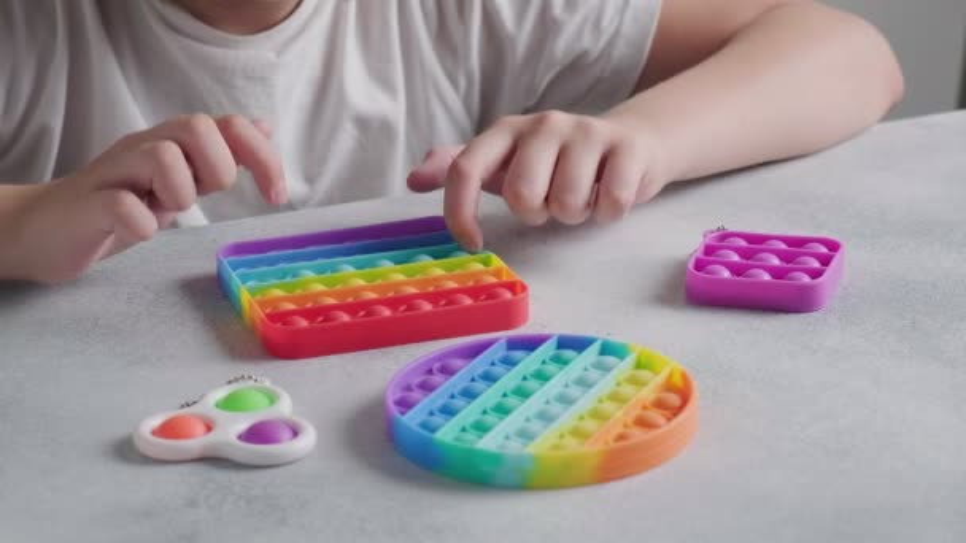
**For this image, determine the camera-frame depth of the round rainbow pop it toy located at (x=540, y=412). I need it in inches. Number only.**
30.6

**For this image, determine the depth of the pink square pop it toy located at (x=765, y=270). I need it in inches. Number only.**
35.4

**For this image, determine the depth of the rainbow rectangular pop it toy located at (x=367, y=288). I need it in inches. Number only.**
34.8

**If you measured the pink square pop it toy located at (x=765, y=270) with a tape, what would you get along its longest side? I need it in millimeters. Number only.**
70

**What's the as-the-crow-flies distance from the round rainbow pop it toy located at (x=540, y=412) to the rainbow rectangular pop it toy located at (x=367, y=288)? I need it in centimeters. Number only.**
14.0

